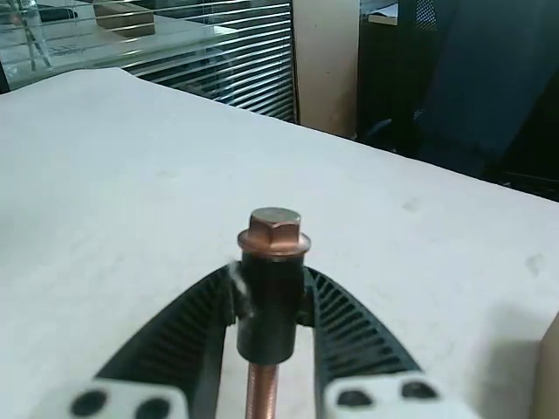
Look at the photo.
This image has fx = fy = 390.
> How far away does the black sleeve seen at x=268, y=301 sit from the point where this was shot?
11.9 centimeters
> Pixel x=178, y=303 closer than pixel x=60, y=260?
yes
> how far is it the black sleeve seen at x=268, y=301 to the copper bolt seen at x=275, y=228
2.3 centimeters
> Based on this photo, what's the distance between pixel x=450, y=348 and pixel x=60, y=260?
28.5 centimeters
